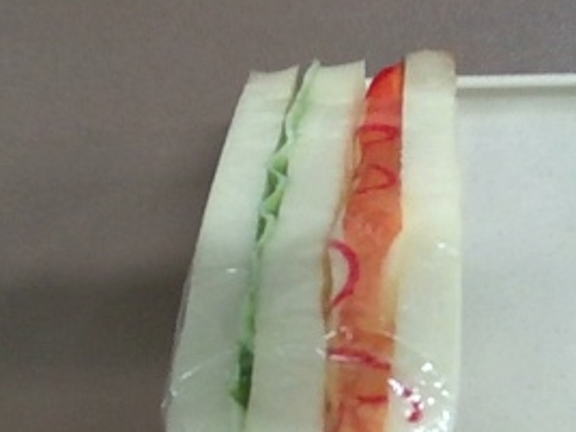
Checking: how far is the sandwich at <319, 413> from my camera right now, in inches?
5.0in, roughly.
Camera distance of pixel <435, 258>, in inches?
5.8in or so.
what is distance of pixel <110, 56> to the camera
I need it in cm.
Somewhere near 26.0cm.
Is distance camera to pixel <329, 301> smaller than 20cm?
yes
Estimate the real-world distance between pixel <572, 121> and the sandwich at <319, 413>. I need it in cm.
Roughly 14.6cm in a straight line.
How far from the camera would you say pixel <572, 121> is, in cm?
About 23.8cm from the camera.
